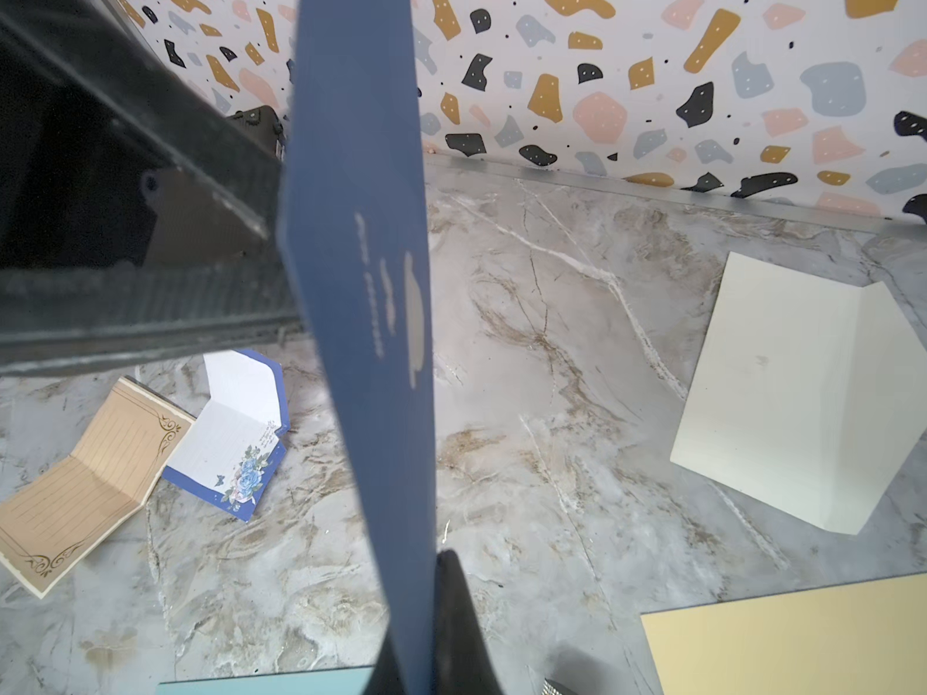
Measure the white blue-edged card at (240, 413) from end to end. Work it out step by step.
Physical size ≈ 14.7 cm
Endpoints: (209, 502), (261, 355)
Size in the image = sqrt((261 - 209)^2 + (502 - 355)^2) = 156 px
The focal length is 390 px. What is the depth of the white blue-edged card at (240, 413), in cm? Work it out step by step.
Distance from the camera = focal length * physical size / size in the image = 390 * 14.7 / 156 = 36.8 cm
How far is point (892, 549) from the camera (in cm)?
28.3
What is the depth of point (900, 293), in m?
0.36
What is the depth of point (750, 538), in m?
0.30
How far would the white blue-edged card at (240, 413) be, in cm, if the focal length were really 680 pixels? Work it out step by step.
Distance from the camera = focal length * physical size / size in the image = 680 * 14.7 / 156 = 64.1 cm
